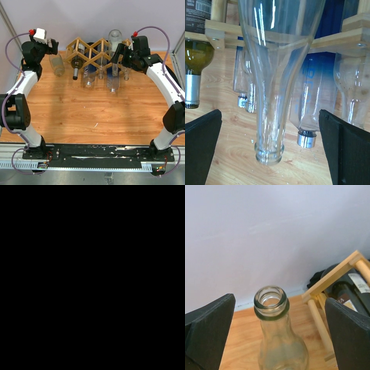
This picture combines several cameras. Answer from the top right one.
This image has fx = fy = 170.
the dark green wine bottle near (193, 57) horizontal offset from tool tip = left: 14.9 cm
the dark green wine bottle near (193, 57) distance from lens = 30.7 cm
